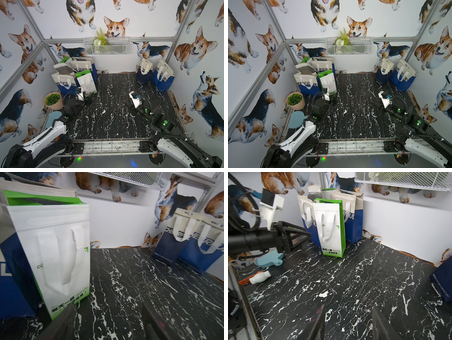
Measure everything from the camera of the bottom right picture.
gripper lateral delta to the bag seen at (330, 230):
94 mm to the left
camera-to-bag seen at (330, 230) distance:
446 mm
